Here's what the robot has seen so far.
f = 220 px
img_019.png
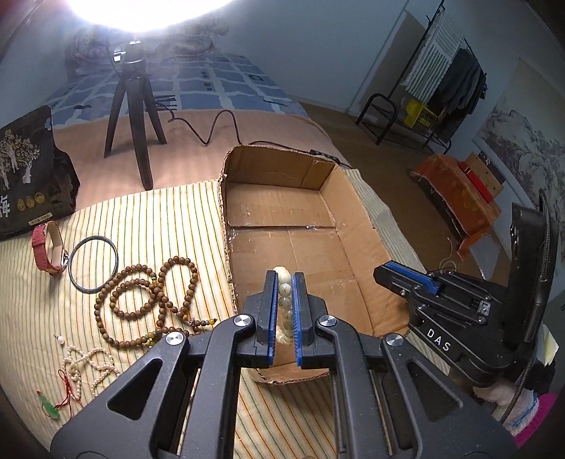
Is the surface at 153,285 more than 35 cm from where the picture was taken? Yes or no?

no

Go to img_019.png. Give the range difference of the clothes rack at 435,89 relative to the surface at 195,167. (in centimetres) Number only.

103.7

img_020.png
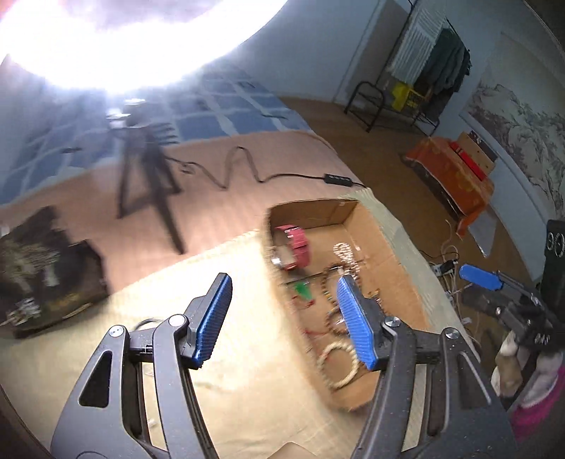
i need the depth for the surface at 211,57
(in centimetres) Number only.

15.1

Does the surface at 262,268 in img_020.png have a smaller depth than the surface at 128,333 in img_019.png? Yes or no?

no

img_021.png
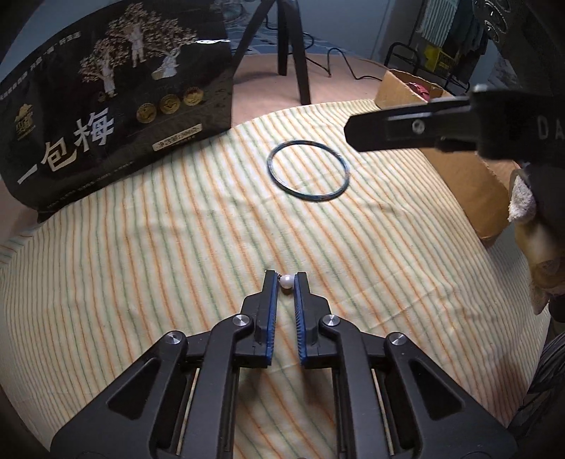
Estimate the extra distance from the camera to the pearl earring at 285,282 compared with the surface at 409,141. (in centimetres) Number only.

4.8

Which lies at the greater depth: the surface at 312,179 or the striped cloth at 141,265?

surface at 312,179

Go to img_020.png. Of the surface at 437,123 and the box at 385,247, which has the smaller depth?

box at 385,247

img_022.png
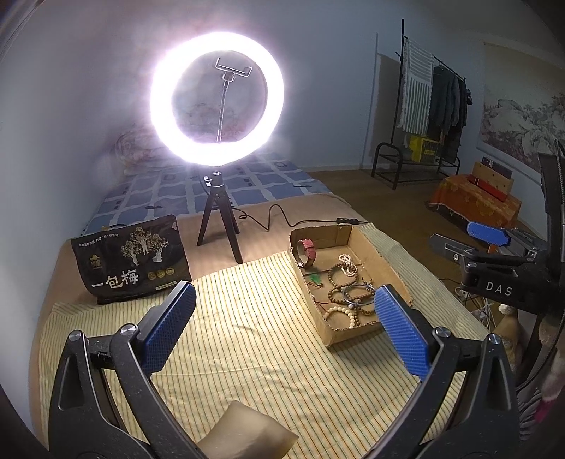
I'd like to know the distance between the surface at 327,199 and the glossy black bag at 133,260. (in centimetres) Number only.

64.0

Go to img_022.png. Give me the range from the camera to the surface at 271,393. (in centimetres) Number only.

23.7

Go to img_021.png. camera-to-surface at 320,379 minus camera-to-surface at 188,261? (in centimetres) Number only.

-2.7

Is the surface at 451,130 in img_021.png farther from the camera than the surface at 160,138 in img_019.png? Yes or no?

no

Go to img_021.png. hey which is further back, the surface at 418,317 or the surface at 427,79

surface at 427,79

